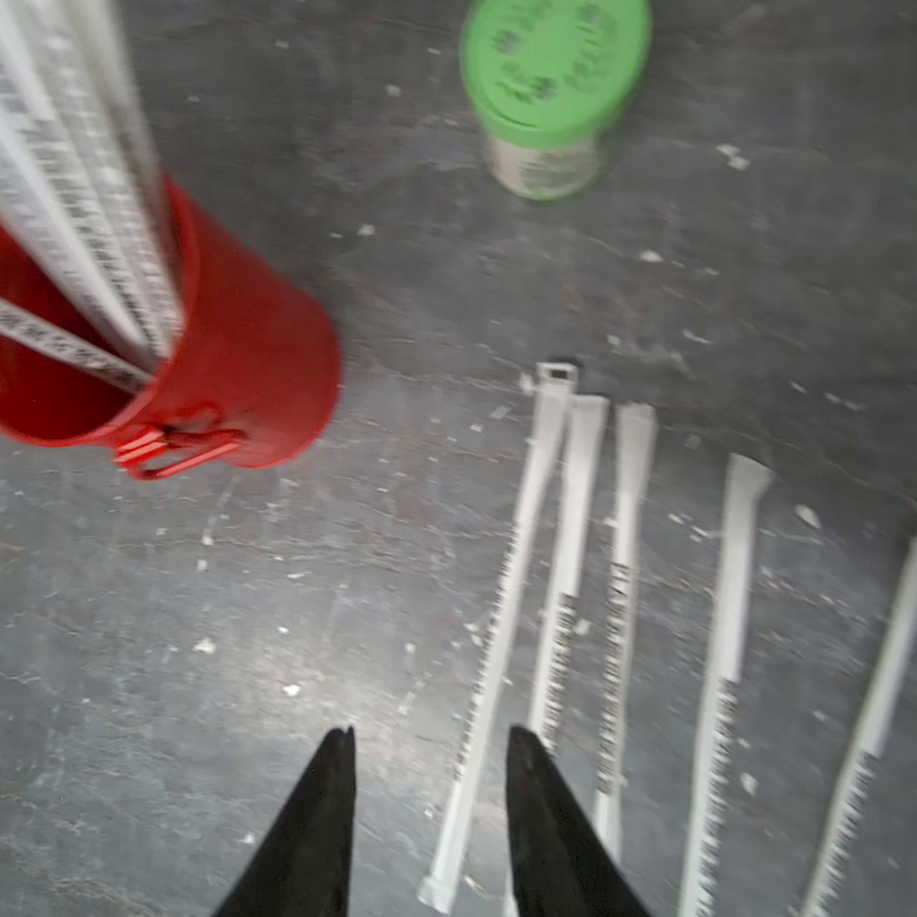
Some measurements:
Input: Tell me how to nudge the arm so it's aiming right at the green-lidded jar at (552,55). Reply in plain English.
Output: The sideways and vertical offset from the gripper's axis to the green-lidded jar at (552,55) is 4.2 cm to the right and 12.9 cm up.
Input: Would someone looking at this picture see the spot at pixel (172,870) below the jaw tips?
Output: Yes.
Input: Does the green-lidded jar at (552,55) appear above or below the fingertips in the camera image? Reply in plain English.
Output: The green-lidded jar at (552,55) appears above the fingertips in the camera image.
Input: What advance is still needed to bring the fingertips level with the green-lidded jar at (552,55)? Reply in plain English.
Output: In the pointing direction, the distance still to close between the jaws and the green-lidded jar at (552,55) is 17.5 cm.
